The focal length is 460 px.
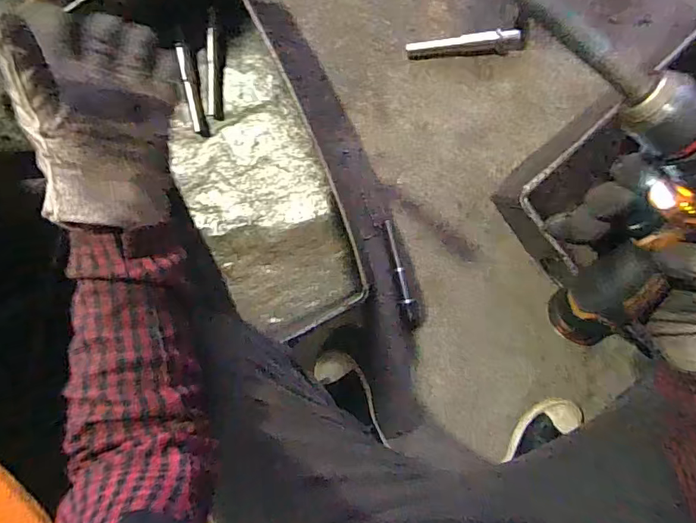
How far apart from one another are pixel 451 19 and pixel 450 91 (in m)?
0.12

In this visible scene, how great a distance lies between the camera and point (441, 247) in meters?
0.84

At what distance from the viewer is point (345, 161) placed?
0.84 meters

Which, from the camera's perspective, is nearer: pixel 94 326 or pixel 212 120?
pixel 94 326

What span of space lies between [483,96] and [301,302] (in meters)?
0.49

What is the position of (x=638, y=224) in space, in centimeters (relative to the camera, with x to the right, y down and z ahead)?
(20.7, -2.6, 32.4)

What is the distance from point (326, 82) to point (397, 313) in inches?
17.30

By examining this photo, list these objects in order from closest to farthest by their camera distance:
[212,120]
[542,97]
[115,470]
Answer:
[115,470], [542,97], [212,120]

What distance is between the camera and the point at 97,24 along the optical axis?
426 mm

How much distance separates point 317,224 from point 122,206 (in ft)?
1.64

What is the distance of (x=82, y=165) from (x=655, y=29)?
35.10 inches

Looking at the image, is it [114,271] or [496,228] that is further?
[496,228]

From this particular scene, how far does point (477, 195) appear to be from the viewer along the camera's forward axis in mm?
817

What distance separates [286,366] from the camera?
0.52m

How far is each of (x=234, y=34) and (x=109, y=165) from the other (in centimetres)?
58.2

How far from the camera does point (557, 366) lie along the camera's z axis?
0.83 meters

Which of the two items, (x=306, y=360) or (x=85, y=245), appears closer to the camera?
(x=85, y=245)

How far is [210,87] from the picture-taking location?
2.747ft

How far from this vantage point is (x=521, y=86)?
30.80 inches

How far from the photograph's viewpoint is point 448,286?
84.2 centimetres

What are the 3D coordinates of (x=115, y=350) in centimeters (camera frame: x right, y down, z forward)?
(-18.8, 7.2, 36.9)

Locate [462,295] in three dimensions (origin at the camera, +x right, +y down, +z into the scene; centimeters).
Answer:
(21.2, 6.3, 84.2)

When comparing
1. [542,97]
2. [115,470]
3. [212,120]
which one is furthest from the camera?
[212,120]
